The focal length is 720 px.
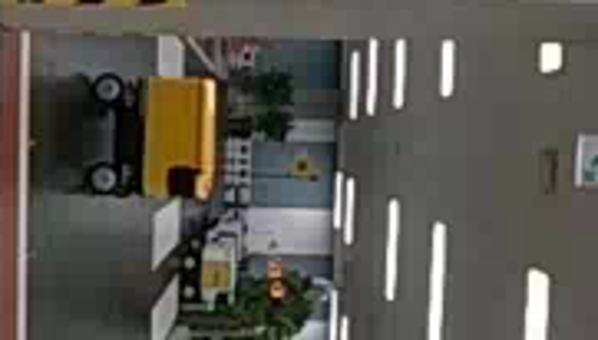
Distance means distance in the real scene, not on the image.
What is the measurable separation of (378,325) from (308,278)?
1205 millimetres

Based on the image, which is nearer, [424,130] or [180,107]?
[180,107]

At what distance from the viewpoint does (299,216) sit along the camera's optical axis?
31.071 ft

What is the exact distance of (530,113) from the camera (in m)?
4.716

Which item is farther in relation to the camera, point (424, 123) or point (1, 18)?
point (424, 123)

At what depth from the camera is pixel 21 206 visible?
3.081 metres

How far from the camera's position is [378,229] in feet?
28.439

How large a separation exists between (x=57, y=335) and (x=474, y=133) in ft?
12.135

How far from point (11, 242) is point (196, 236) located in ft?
20.379

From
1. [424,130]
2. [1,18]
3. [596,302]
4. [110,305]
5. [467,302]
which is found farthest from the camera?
[424,130]

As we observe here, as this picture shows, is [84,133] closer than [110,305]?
Yes

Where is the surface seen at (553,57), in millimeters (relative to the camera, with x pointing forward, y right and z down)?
(4295, 1467, -652)

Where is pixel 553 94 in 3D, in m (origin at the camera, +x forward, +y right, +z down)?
(4.315, 1.475, -0.442)

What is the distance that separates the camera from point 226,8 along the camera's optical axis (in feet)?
7.752

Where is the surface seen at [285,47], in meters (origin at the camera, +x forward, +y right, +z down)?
(9.461, -0.195, -1.603)

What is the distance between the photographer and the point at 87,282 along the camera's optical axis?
4308 millimetres

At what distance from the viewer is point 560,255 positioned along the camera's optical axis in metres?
4.165

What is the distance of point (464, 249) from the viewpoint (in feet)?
20.060

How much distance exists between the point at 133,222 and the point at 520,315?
2.958 m

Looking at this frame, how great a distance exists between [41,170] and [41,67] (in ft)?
1.607

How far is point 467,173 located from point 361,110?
265.9 cm

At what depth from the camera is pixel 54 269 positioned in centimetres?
358.9

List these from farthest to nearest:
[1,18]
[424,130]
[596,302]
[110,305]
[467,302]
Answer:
[424,130] → [467,302] → [110,305] → [596,302] → [1,18]
